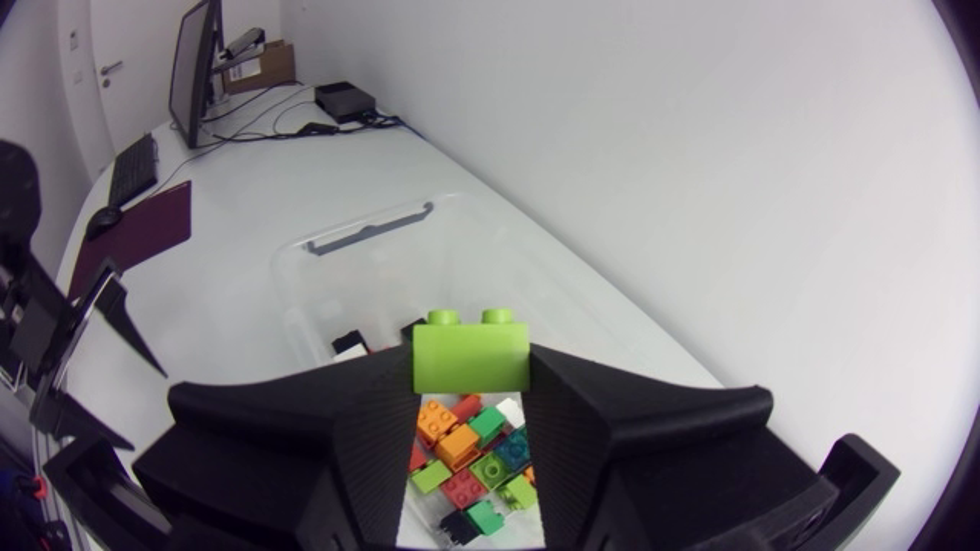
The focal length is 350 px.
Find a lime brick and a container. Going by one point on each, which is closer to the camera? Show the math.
Lime brick: pixel (470, 355), depth ~ 9.3 cm
Container: pixel (369, 234), depth ~ 29.3 cm
Compare the depths: 9.3 < 29.3
Closer to the camera: lime brick
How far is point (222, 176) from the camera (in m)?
0.616
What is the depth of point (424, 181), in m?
0.664
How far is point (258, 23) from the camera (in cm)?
171.8
